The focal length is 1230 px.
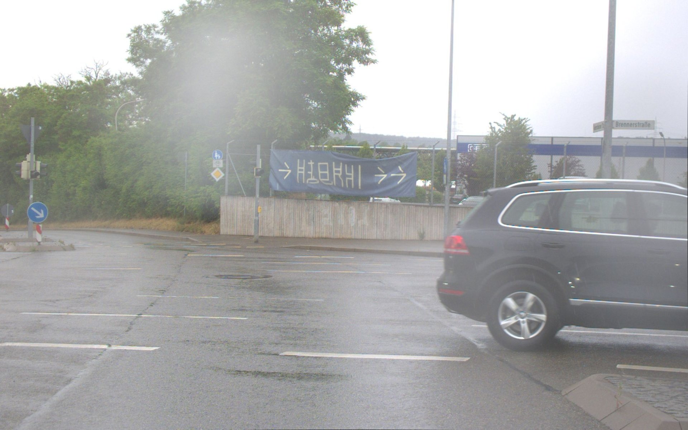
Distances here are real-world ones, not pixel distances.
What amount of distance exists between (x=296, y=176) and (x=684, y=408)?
36976 mm

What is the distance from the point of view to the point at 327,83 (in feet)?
157

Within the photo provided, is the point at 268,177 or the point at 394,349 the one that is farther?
the point at 268,177

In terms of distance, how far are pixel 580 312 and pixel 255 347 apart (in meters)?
3.23

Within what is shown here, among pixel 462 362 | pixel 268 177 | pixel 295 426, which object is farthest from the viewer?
pixel 268 177

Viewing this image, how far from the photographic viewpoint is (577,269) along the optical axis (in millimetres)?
11956

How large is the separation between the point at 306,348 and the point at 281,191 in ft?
121

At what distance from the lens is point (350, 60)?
50.9m

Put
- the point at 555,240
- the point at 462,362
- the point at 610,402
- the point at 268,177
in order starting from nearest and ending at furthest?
the point at 610,402 → the point at 462,362 → the point at 555,240 → the point at 268,177

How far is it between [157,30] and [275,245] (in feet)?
74.9

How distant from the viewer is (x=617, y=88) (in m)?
19.7

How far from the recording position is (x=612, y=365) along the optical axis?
1138cm

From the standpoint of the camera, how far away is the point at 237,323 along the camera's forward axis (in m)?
14.8

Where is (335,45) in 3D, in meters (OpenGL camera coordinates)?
(-0.25, 6.63, -49.56)

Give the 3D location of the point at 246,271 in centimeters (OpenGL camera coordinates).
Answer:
(-198, -125, -2554)

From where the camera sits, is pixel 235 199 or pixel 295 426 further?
pixel 235 199

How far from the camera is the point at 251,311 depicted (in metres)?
16.2

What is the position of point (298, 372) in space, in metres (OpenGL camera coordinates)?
(-0.38, -1.40, -10.67)

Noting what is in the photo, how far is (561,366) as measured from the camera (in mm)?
11269

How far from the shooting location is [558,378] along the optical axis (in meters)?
10.4

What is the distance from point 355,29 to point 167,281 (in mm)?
30979

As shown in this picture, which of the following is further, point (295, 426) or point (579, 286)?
point (579, 286)

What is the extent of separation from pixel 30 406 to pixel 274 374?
7.64 ft
